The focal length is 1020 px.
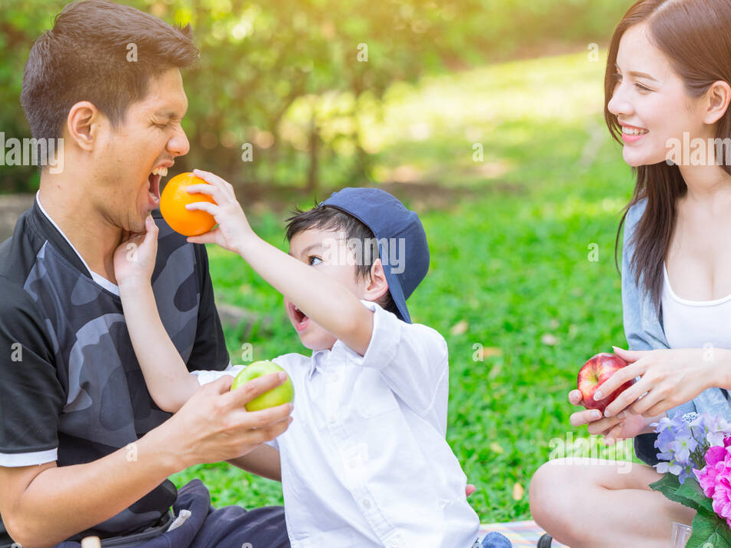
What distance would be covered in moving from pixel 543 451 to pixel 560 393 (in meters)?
0.65

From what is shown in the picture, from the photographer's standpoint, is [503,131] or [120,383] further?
[503,131]

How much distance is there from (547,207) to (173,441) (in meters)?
6.42

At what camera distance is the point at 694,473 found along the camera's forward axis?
290 cm

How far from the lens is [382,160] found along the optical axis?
33.4ft

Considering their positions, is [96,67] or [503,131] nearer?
[96,67]

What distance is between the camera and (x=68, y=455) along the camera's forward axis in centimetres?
275

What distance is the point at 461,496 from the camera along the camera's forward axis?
2.80m

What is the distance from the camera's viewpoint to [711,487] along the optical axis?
2.84 metres

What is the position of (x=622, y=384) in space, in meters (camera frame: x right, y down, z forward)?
(0.70, 0.30, 2.78)

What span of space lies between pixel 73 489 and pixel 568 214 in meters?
6.14

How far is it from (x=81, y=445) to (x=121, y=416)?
0.45ft

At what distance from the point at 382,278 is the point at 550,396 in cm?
245

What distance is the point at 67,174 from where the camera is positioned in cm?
276

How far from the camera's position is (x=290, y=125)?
9129mm

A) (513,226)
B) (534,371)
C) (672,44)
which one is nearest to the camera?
(672,44)

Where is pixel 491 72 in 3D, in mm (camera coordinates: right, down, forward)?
(2140, -3417, 17400)

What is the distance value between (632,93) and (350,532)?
5.01ft

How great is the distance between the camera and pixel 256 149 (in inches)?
350

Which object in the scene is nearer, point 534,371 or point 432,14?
point 534,371

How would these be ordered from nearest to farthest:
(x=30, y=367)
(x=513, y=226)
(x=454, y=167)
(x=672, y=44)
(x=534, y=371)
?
(x=30, y=367) → (x=672, y=44) → (x=534, y=371) → (x=513, y=226) → (x=454, y=167)

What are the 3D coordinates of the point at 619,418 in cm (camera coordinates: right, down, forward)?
(70, 40, 282)

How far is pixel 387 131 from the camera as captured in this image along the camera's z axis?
512 inches
